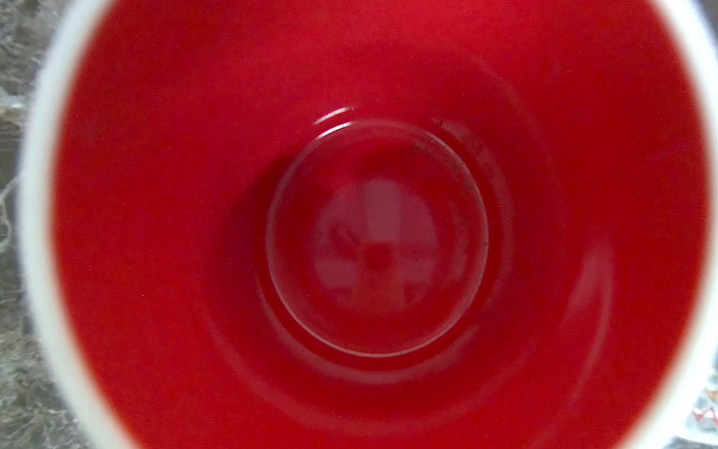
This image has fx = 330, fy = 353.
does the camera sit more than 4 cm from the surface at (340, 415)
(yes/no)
yes
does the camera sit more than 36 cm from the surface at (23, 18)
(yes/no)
no
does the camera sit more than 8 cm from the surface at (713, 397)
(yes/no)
yes
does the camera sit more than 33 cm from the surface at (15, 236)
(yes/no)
no
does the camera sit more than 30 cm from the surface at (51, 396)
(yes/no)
no
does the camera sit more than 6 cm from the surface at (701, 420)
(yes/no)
yes
